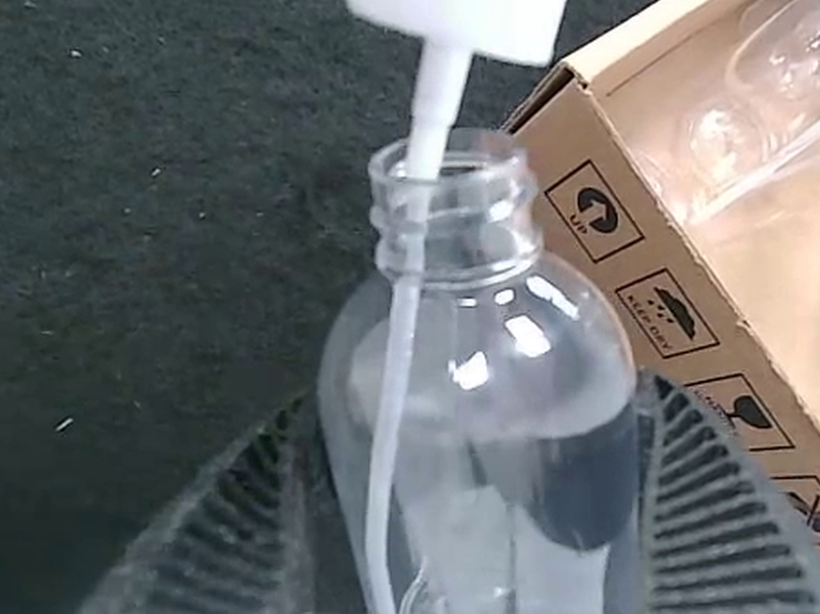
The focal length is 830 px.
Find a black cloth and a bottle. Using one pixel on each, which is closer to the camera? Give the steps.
Black cloth: pixel (152, 102), depth ≈ 20.5 cm
Bottle: pixel (516, 472), depth ≈ 11.7 cm
Depths: 11.7 < 20.5
Answer: bottle
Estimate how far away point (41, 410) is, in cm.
17.8
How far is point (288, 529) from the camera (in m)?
0.108
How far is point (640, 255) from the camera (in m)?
0.206
